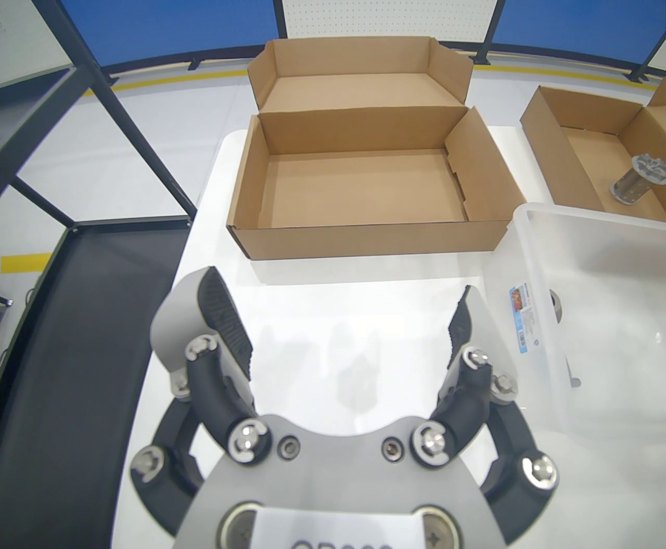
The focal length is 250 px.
(1) The counter at column 312, row 311 is how far from the camera, in mm?
Solution: 282 mm
(2) Could you estimate how far the point at column 315, row 199 is from the camera, in mm?
Solution: 353 mm
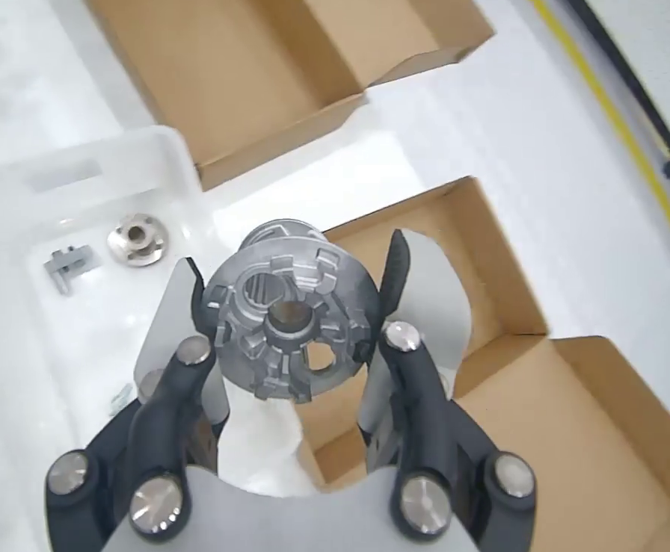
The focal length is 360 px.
(3) The toothed metal hub at column 289, row 315 is how far from the camera, in mm?
Solution: 113 mm
(4) Could you estimate how far the point at column 327, row 464 is from the camera, in mm?
Solution: 357 mm
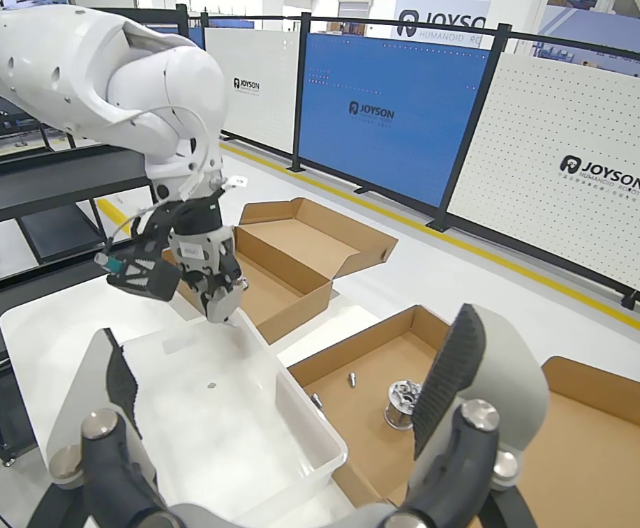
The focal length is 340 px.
(5) The point at column 479, row 109 is how far from the camera, in mm?
Solution: 1885 mm
(6) Could you estimate how far the point at column 85, row 70 is from the camera, in mm?
Solution: 272 mm
